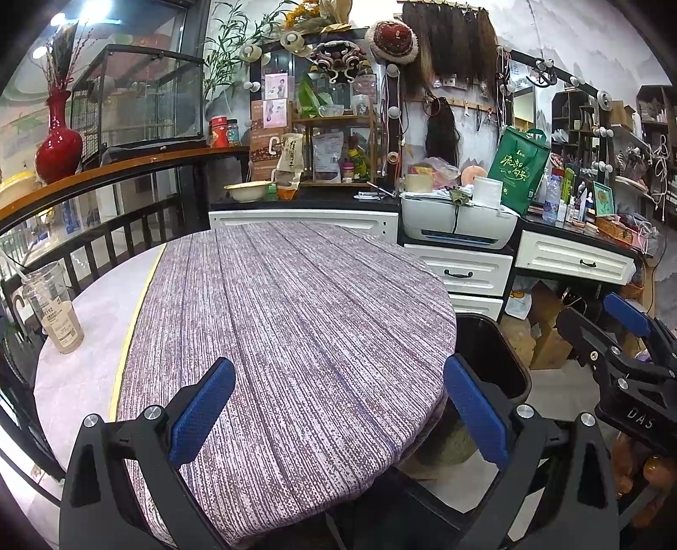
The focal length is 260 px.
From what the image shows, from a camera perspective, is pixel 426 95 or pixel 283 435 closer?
pixel 283 435

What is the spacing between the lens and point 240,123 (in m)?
1.135

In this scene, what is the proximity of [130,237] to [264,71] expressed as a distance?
3.790ft

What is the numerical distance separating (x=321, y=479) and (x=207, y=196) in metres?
1.643

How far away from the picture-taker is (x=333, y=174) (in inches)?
40.32

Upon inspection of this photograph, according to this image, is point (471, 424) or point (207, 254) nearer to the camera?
point (471, 424)

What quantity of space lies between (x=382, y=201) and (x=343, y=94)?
600 millimetres

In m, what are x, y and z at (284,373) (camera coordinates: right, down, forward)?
(-0.055, 0.089, 0.245)

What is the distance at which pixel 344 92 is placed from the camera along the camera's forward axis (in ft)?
3.147

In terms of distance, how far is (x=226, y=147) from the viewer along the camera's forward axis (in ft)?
3.355

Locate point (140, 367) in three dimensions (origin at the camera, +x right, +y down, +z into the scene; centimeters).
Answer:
(-23.6, 9.9, 22.9)

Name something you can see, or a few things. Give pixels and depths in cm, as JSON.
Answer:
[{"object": "tablecloth", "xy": [295, 317], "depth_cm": 32.9}]

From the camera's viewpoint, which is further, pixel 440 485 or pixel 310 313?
pixel 440 485

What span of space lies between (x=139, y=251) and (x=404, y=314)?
1542 millimetres

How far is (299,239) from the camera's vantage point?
0.607 meters

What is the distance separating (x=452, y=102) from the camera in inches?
35.68

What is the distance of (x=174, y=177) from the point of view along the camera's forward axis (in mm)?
1315

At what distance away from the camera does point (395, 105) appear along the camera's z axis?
921 millimetres
